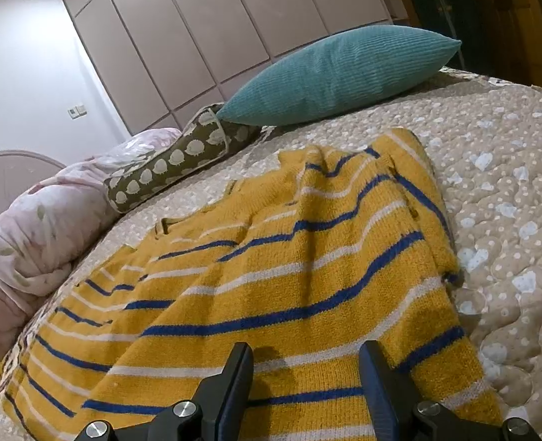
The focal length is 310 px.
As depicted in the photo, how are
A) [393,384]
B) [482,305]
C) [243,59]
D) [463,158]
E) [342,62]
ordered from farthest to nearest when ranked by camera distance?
[243,59] > [342,62] > [463,158] > [482,305] > [393,384]

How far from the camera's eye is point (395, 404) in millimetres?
66

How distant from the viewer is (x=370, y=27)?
1.480ft

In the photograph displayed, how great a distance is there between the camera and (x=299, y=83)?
48.1 cm

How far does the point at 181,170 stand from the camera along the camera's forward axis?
644 mm

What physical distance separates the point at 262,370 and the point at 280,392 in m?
0.013

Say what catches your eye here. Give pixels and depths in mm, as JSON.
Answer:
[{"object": "sweater", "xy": [261, 285], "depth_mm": 137}]

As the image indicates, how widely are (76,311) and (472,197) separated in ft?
1.137

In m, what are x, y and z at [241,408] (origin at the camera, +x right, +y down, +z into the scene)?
(-0.010, 0.057, 0.082)

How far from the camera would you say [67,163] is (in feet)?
5.468

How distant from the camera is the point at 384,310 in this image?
4.10 inches

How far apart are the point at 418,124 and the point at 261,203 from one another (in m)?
0.219

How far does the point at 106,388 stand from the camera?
0.418 feet

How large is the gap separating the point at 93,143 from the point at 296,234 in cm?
230.7

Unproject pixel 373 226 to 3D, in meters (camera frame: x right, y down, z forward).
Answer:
(0.045, 0.002, 0.131)

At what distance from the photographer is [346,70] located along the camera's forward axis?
1.462 ft

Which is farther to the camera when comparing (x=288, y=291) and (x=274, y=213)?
(x=274, y=213)
